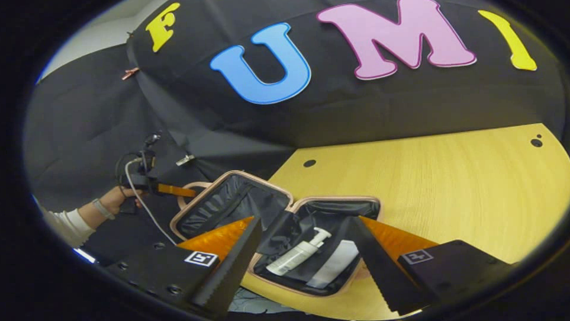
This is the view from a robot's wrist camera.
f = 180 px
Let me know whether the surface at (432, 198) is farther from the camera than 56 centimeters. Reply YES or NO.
NO
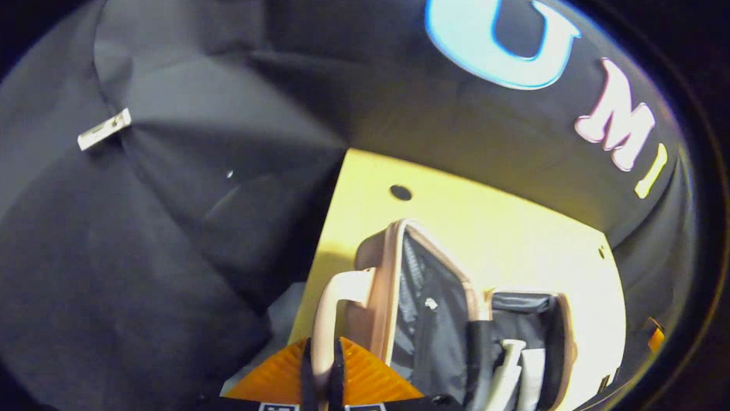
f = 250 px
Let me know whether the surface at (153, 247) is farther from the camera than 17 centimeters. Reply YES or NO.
YES
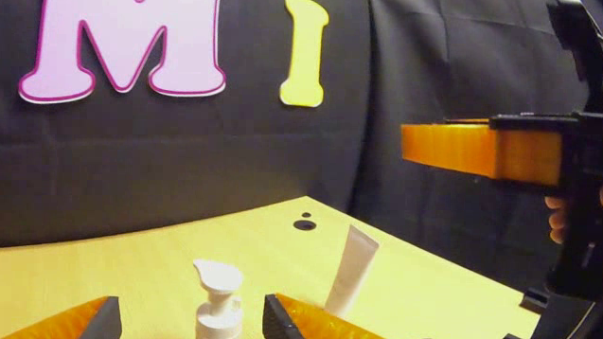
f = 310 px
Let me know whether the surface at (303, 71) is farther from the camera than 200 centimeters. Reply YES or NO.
NO
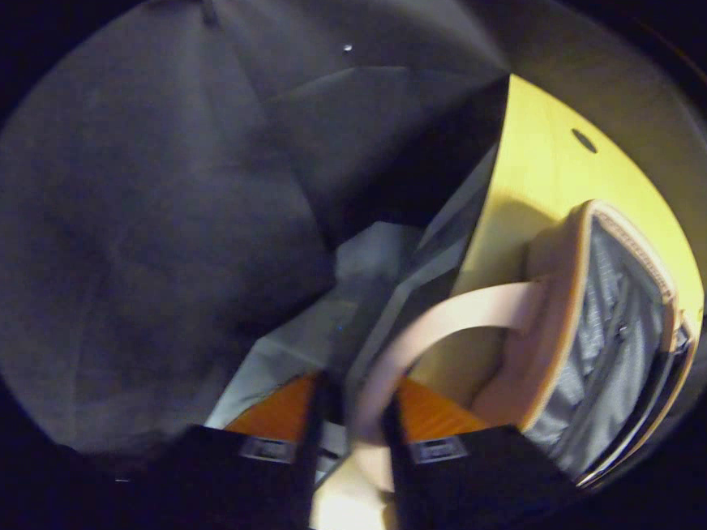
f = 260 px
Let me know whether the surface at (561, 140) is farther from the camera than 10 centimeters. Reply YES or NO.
YES
